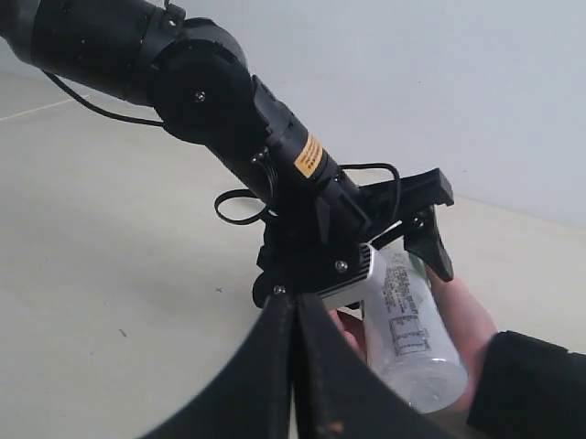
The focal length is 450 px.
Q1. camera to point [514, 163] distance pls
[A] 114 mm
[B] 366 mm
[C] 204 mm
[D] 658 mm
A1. D

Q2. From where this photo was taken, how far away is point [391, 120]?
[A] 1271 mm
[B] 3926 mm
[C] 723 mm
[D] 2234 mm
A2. C

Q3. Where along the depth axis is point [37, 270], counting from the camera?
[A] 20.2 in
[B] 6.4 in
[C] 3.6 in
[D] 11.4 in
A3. A

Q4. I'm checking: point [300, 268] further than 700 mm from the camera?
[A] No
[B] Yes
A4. A

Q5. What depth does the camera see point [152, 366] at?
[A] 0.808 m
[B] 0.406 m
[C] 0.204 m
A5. B

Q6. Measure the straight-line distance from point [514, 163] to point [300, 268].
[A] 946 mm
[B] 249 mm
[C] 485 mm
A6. C

